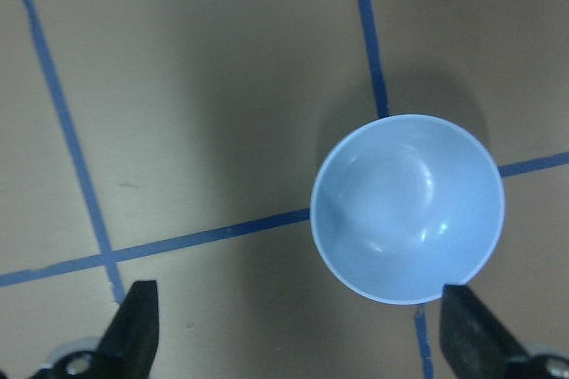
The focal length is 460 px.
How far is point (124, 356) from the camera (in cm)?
11.1
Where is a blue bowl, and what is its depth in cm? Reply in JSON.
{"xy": [407, 196], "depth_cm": 36.3}
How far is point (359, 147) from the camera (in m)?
0.34
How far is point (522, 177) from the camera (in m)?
0.37
